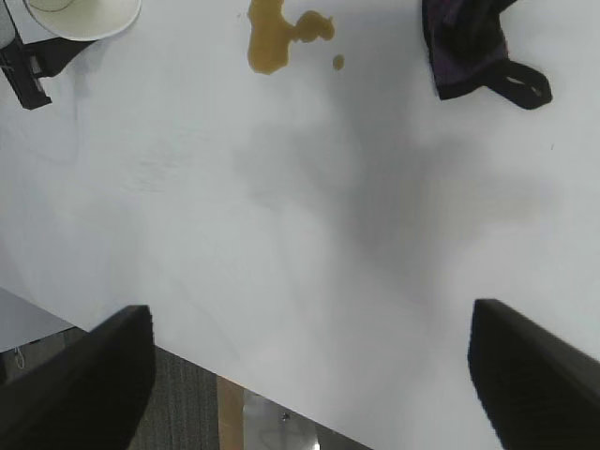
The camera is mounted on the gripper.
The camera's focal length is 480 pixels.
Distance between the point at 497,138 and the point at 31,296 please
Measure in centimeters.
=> 56.3 cm or so.
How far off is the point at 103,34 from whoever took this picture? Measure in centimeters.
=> It's roughly 44.3 cm from the lens.
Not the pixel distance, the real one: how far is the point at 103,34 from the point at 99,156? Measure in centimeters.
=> I'd say 11.5 cm.
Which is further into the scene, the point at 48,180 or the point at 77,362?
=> The point at 48,180 is further away.
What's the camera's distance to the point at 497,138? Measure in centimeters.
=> About 26.8 cm from the camera.
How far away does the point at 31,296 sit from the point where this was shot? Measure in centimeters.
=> Maybe 59.1 cm.
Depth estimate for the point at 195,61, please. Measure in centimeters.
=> It's roughly 39.1 cm from the lens.
